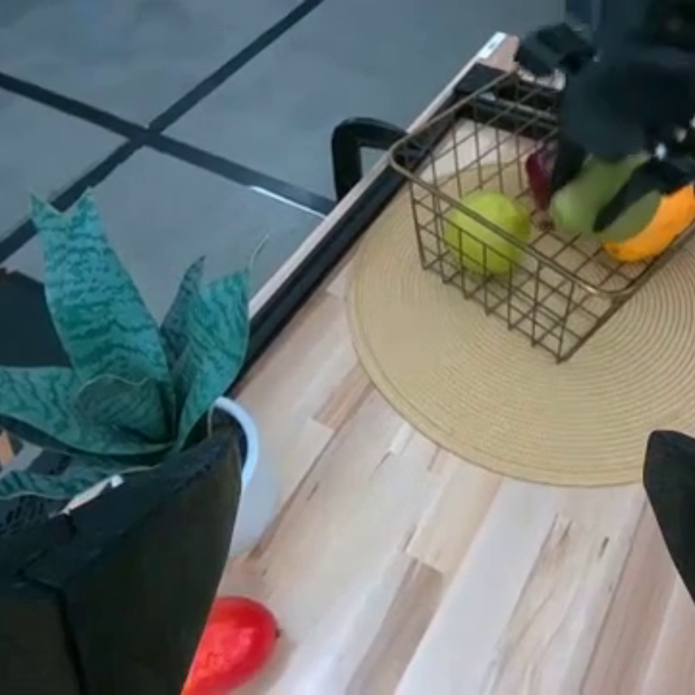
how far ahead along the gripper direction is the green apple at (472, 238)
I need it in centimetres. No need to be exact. Around 43 cm to go.
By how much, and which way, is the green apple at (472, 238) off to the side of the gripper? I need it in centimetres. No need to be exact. Should be 6 cm to the right.
